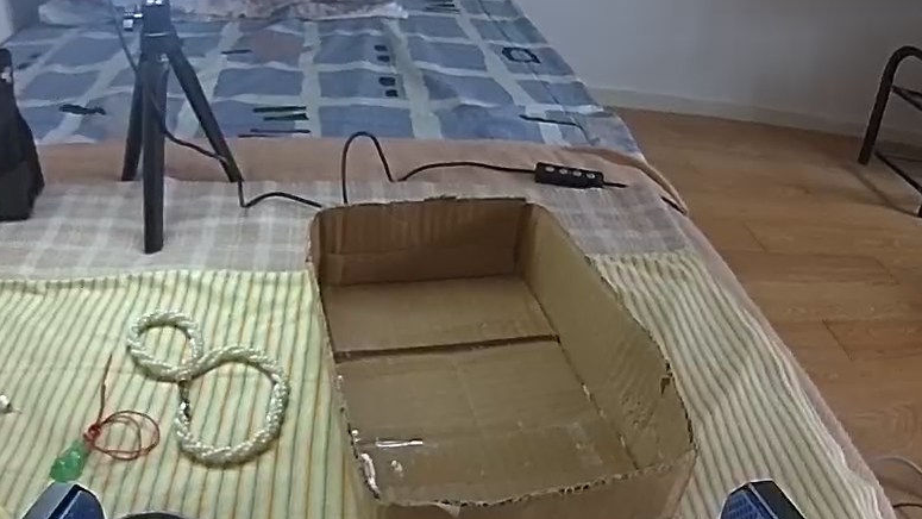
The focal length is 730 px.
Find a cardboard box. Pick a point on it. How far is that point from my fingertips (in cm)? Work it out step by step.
Where the fingertips would meet: at (418, 477), depth ~ 12.9 cm
Cardboard box: at (516, 416), depth ~ 42.5 cm
Ahead = object depth - fingertip depth = 42.5 - 12.9 = 29.6 cm
Right of the fingertips ~ 6.1 cm
Down from the fingertips ~ 4.7 cm
Total distance = sqrt(ahead**2 + right**2 + down**2) = sqrt(29.6**2 + 6.1**2 + 4.7**2) = 30.6 cm
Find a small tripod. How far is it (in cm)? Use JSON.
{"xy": [160, 50], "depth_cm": 55.1}
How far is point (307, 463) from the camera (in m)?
0.39
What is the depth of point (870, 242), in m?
1.39
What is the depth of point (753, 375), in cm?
46.6
